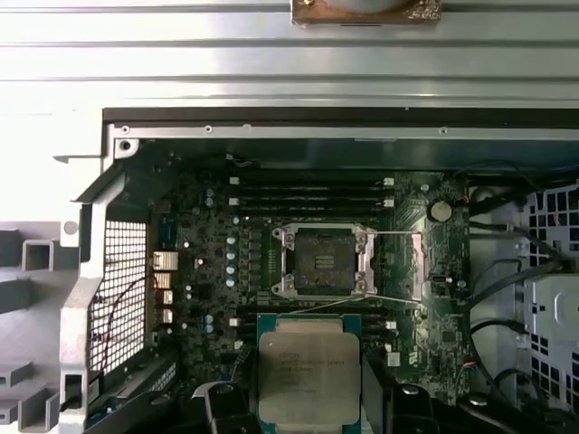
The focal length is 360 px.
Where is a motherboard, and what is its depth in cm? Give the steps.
Location: (368, 244)
Endpoints: (157, 276), (470, 288)
Span in the image = √((470 − 157)² + (288 − 276)²) = 313 px
Actual span ≈ 29.9 cm
Distance from the camera = focal length × actual span ÷ span in the image = 360 × 29.9 ÷ 313 = 34.4 cm
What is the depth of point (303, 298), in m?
0.35
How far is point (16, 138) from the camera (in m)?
0.39
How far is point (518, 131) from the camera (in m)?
0.20
